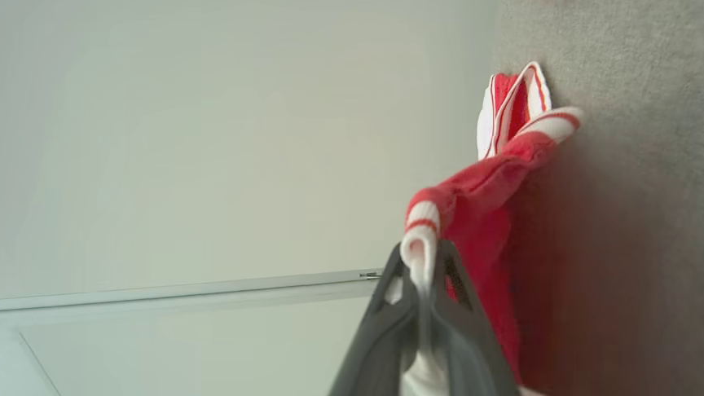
closest between pixel [597, 207] and pixel [136, 26]	pixel [597, 207]
closest between pixel [3, 27] and pixel [635, 208]	pixel [635, 208]
closest between pixel [93, 168] and pixel [489, 368]	pixel [489, 368]
pixel [605, 357] depth (from camera) (cm)	17
direct distance pixel [3, 27]–pixel [635, 208] (cm)	80
3D dist pixel [136, 26] to pixel [597, 207] (cm)	66
